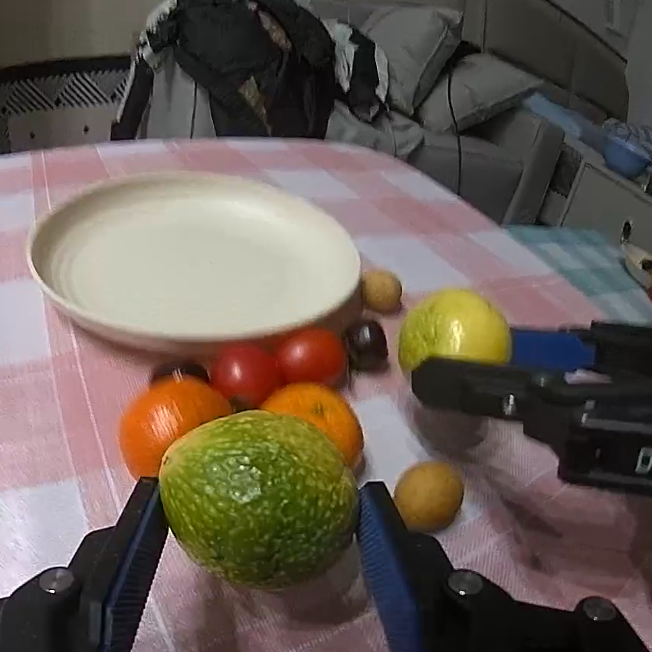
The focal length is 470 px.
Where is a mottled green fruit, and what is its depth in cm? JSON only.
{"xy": [259, 496], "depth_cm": 10.0}
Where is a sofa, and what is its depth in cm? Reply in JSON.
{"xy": [489, 102], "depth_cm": 125.6}
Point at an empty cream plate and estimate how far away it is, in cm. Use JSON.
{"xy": [190, 260], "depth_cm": 29.2}
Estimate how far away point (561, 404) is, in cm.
11.8
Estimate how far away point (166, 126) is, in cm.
102.3
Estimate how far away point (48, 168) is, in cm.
40.1
